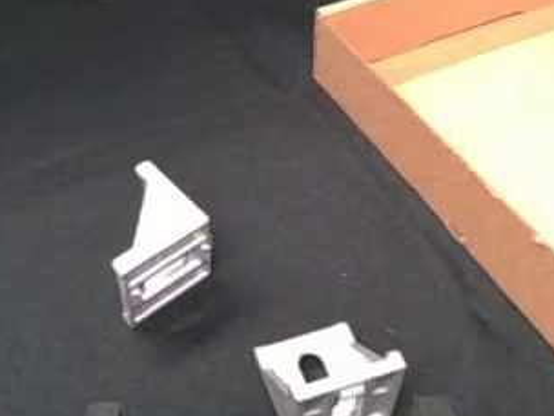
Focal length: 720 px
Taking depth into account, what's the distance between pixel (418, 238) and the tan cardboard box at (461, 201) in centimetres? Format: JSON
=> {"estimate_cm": 2.5}
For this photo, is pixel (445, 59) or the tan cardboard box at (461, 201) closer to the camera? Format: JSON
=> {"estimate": "tan cardboard box at (461, 201)"}
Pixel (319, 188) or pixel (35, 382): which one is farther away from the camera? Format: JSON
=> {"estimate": "pixel (319, 188)"}
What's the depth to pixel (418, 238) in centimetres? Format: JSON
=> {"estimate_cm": 30.1}
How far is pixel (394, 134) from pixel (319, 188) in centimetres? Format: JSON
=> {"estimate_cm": 4.0}
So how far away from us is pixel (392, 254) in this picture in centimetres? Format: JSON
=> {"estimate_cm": 29.5}
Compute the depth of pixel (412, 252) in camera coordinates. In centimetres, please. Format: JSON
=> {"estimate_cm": 29.6}
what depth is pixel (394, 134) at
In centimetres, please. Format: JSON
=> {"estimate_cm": 31.4}
